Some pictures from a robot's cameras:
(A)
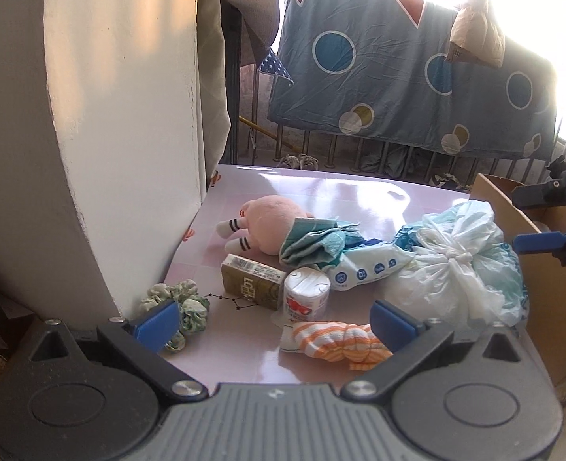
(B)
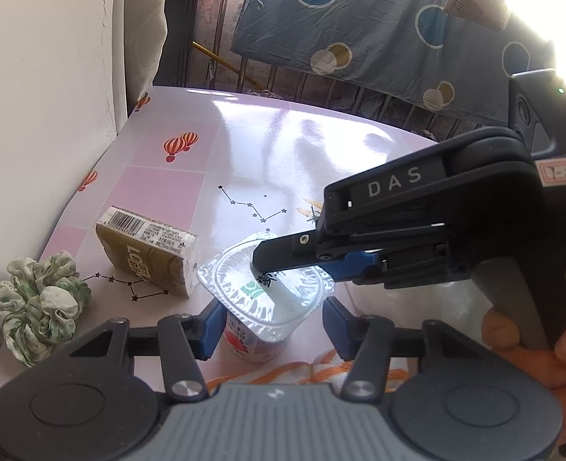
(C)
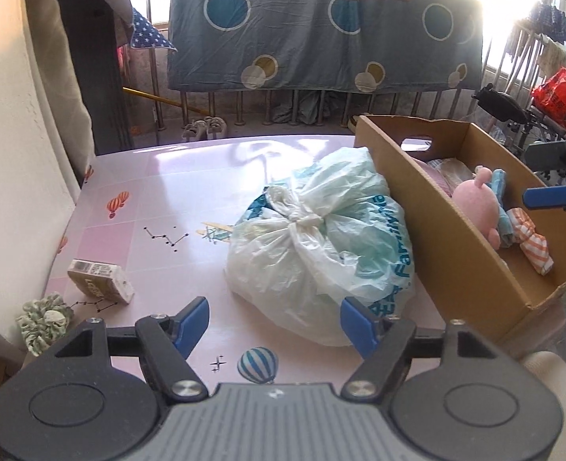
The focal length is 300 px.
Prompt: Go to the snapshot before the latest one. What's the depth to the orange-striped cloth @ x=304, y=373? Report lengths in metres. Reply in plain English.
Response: Estimated at 0.145 m.

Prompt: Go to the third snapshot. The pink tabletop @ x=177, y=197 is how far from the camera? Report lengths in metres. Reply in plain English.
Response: Maybe 0.457 m.

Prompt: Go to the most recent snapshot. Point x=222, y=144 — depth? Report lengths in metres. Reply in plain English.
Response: Its depth is about 0.566 m.

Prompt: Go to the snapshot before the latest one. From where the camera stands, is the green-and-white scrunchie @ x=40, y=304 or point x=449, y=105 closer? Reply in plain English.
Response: The green-and-white scrunchie @ x=40, y=304 is the nearer one.

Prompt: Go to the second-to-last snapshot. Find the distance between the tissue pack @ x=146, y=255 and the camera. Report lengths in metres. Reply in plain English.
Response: 0.176 m, roughly.

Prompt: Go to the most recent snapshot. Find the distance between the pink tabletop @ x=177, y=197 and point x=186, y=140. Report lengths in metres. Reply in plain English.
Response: 0.933 m

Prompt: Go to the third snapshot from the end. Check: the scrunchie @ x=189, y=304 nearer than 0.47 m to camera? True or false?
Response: True

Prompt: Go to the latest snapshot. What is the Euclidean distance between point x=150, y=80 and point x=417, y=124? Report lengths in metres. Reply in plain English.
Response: I'd say 1.385 m.

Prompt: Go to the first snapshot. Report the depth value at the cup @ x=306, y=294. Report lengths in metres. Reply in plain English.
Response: Close to 0.295 m.

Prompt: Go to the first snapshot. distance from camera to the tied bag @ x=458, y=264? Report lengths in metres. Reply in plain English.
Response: 0.298 m or so.

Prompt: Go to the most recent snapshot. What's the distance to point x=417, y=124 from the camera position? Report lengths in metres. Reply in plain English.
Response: Approximately 0.477 m.

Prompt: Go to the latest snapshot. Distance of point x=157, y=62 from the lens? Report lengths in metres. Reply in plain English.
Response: Close to 1.228 m.

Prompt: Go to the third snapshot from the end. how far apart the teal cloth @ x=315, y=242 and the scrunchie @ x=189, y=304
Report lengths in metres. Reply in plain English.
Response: I'd say 0.156 m.

